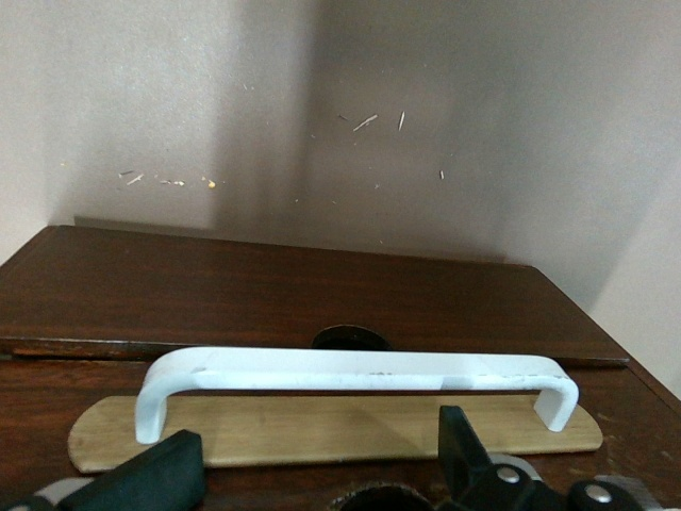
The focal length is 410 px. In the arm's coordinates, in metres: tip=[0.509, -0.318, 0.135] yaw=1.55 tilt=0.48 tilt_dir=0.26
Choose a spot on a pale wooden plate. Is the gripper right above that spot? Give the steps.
Pale wooden plate: pixel (319, 426)
Where the gripper would land: (317, 416)
Offset right in the image ≈ 0.000 m
Offset up in the image ≈ 0.009 m, after correcting for the viewing angle (in raw pixels, the point is below the landing spot)
Image right, in the arm's axes = (cos(yaw), sin(yaw)) = (cos(1.55), sin(1.55)) = (0.021, 1.000)
Image up, in the arm's axes = (-sin(yaw), cos(yaw)) = (-1.000, 0.021)
Move = offset right * image right + offset up * image up = 0.000 * (0.021, 1.000) + 0.009 * (-1.000, 0.021) = (-0.009, 0.000) m
Target = tip + move = (0.509, -0.318) + (-0.009, 0.000) = (0.500, -0.318) m
Distance to move = sqrt((-0.009)^2 + 0.000^2) = 0.009 m
Lined up (within 0.02 m)? 0.009 < 0.02, so yes
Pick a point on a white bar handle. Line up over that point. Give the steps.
White bar handle: pixel (351, 371)
Where the gripper would land: (317, 416)
Offset right in the image ≈ 0.012 m
Offset up in the image ≈ 0.034 m
Image right, in the arm's axes = (cos(yaw), sin(yaw)) = (cos(1.55), sin(1.55)) = (0.021, 1.000)
Image up, in the arm's axes = (-sin(yaw), cos(yaw)) = (-1.000, 0.021)
Move = offset right * image right + offset up * image up = 0.012 * (0.021, 1.000) + 0.034 * (-1.000, 0.021) = (-0.034, 0.013) m
Target = tip + move = (0.509, -0.318) + (-0.034, 0.013) = (0.475, -0.305) m
Distance to move = sqrt((-0.034)^2 + 0.013^2) = 0.036 m
Already lined up (within 0.02 m)? 0.036 >= 0.02, so no
